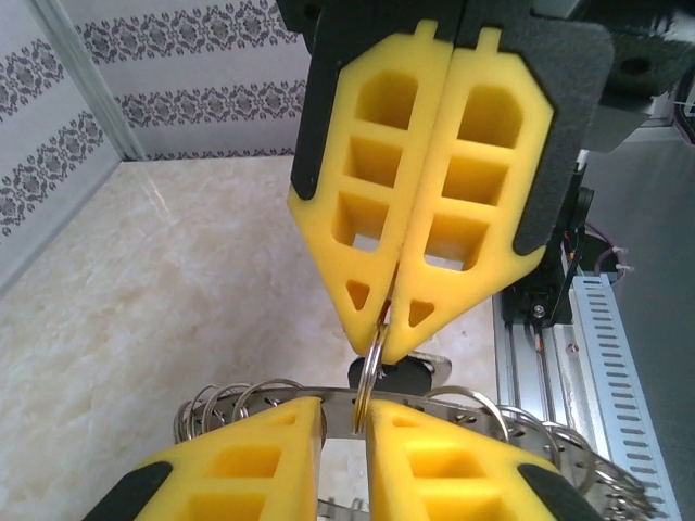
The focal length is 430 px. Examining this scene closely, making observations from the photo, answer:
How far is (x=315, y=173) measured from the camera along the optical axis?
8.7 centimetres

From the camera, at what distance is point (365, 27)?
0.266 feet

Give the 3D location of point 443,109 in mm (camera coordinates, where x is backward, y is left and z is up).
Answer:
(-79, -19, 29)

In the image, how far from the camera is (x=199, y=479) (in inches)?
2.42

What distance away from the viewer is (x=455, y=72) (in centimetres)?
7.8

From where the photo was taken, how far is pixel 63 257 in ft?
2.25

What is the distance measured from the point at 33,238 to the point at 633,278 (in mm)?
906

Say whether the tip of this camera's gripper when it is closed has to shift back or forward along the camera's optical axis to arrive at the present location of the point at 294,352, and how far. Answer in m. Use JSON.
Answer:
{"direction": "forward", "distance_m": 0.397}

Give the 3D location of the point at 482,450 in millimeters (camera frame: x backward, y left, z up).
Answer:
(-69, -23, -30)

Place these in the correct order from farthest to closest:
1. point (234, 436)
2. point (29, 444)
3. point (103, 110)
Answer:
point (103, 110) > point (29, 444) > point (234, 436)

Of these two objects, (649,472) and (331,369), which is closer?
(649,472)

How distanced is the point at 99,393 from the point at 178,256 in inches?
8.70

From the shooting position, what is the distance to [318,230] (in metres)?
0.09

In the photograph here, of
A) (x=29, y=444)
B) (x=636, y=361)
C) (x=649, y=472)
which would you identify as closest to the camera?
(x=649, y=472)

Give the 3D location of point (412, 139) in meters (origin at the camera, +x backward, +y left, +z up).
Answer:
(-0.082, -0.014, 0.024)

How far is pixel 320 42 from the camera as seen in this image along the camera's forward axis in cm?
8.3

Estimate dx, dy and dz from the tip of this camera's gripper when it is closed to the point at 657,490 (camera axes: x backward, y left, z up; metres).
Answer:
(-0.248, -0.256, -0.148)

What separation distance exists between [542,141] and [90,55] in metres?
0.95

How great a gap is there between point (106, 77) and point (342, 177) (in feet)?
3.05

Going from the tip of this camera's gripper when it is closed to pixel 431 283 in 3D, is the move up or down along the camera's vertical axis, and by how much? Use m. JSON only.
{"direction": "up", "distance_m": 0.030}

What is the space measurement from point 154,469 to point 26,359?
0.62 m

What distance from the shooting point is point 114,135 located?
0.89m

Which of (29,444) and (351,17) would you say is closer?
(351,17)

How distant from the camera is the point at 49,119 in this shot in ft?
2.48

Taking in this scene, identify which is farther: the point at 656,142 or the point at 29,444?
the point at 656,142

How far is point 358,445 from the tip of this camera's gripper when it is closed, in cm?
34.2
